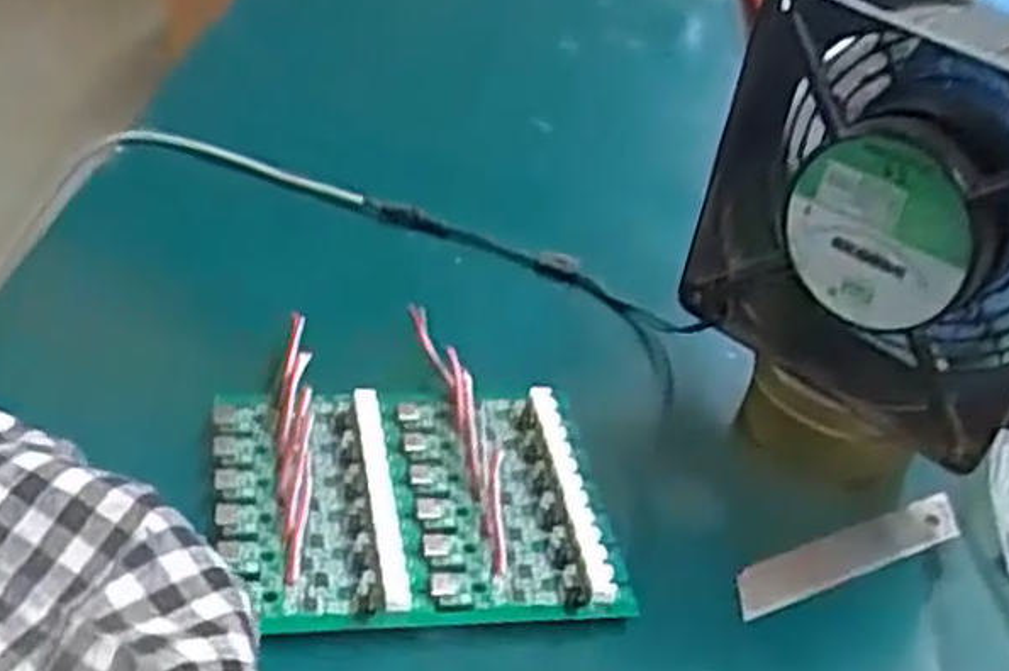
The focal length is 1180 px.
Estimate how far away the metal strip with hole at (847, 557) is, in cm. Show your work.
Opposite edges: (739, 599), (954, 512)
True size: about 7.8 cm
Apparent size = sqrt((954 - 739)^2 + (599 - 512)^2) = 232 px
Distance from the camera = focal length * true size / apparent size = 1180 * 7.8 / 232 = 39.7 cm
